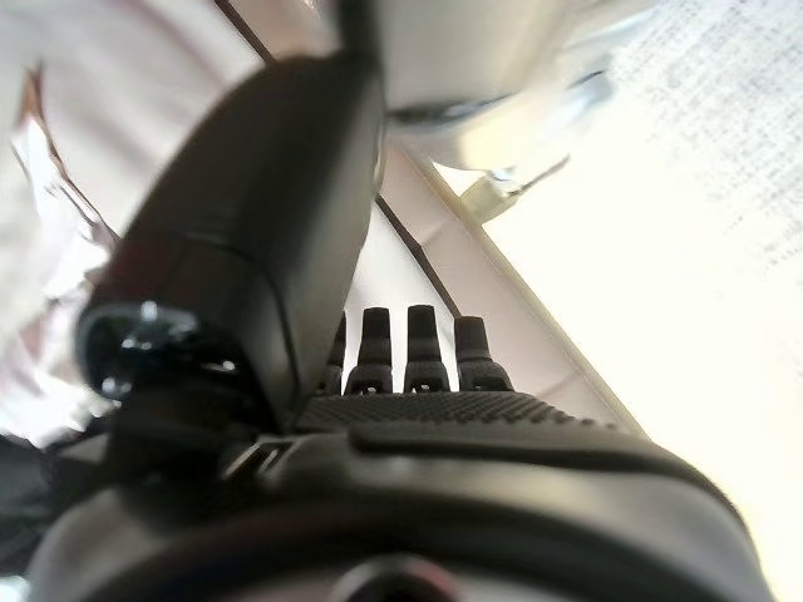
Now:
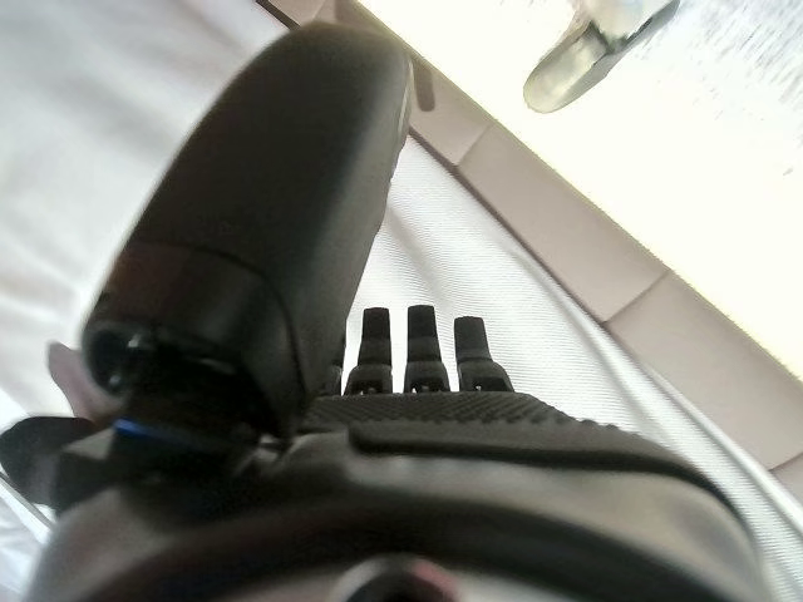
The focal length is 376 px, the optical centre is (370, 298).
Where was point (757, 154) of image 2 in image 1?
[702, 274]
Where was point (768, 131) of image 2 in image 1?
[716, 255]
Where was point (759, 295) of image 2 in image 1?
[686, 397]
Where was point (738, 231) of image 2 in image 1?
[675, 337]
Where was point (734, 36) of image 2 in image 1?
[700, 167]
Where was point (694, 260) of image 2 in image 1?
[633, 353]
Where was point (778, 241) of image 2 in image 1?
[710, 353]
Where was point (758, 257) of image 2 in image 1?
[690, 363]
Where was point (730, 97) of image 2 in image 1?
[687, 219]
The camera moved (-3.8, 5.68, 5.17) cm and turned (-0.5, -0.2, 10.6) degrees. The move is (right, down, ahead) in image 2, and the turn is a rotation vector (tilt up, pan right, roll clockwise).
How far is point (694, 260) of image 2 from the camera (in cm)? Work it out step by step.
In image 1: (633, 353)
Lens distortion: small
Without the rotation = (633, 353) rotated by (0.5, 0.2, -10.6) degrees = (640, 300)
Shift in x = 640 - 694 = -54 px
Pixels from centre = 640 - 370 = 270 px
Depth = (focal length * move right - pixels from centre * move ahead) / shift = (376 * (-3.8) - 270 * 5.17) / (-54) = (-1428.8 - 1395.9) / (-54) = -2824.7 / (-54) = 52.3 cm
